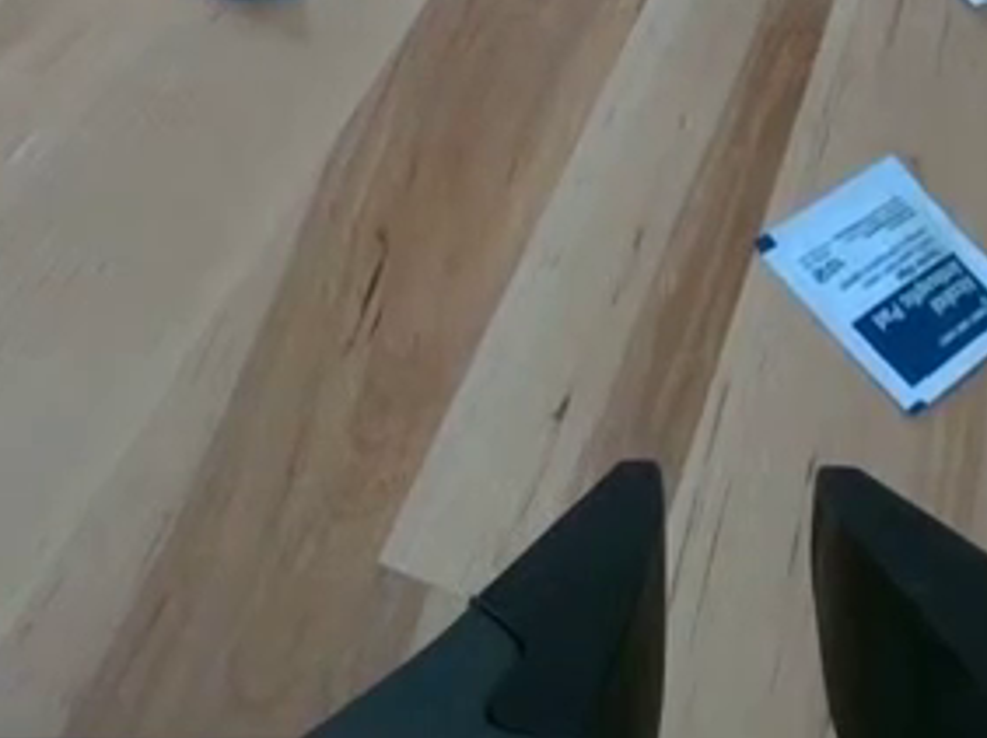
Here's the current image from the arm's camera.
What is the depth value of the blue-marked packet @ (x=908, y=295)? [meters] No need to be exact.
0.25
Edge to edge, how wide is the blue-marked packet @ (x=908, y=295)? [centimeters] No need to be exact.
5
